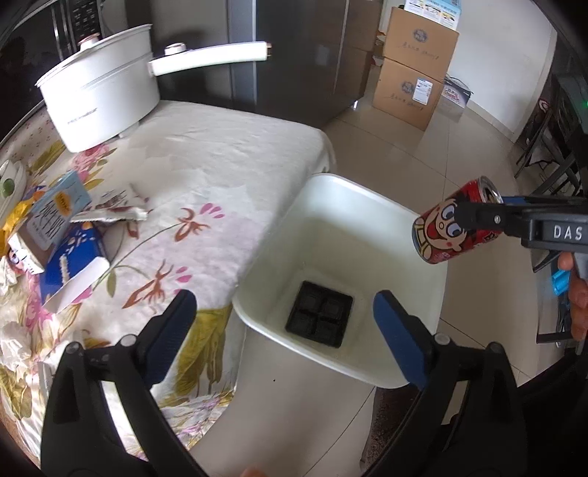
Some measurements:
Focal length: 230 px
Input: Find the red cartoon drink can. Give the pixel, then the depth in millimetres.
Output: (441, 235), 152 millimetres
Input: Find the foil wrapper. Give the pixel, then the depth in millimetres.
Output: (113, 209), 158 millimetres
Input: Next: the point at (296, 216) or the floral tablecloth seen at (220, 165), which is closer to the camera?
Output: The floral tablecloth seen at (220, 165) sits closer.
Input: At what distance from the camera does the point at (247, 390) appear in millimetres?
Output: Roughly 357 millimetres from the viewpoint.
Input: Find the distance between the point at (232, 408) and the point at (378, 210). (Unit: millimetres)
Output: roughly 442 millimetres
